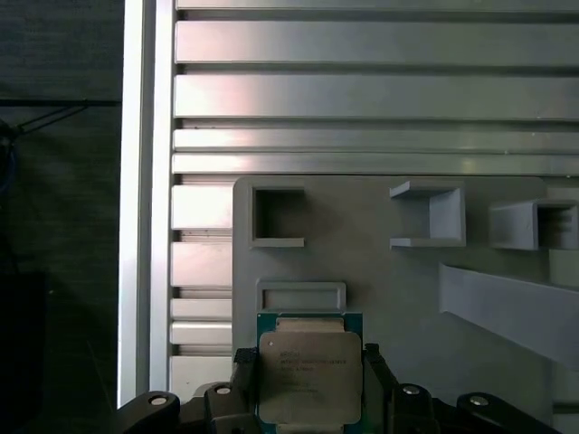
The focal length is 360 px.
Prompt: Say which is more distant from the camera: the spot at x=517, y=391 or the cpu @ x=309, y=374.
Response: the spot at x=517, y=391

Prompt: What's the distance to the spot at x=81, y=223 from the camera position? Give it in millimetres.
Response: 1112 mm

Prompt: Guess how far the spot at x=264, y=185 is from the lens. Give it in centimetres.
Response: 21.2 cm

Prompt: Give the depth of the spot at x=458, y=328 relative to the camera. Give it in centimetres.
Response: 24.3 cm

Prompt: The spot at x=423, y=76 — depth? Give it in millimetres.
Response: 256 mm

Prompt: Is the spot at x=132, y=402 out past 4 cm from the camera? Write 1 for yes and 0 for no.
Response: 1

